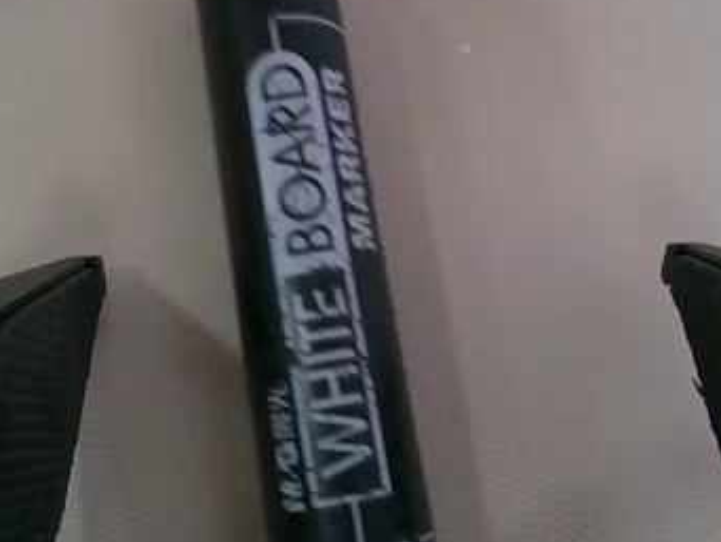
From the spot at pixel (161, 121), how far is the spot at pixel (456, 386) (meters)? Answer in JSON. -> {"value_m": 0.058}
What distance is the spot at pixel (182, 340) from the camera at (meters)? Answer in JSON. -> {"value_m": 0.115}
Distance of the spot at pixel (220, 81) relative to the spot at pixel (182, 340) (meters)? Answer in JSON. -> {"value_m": 0.036}
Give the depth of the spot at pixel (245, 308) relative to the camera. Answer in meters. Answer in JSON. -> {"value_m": 0.103}
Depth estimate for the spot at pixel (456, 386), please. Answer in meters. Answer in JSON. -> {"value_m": 0.118}
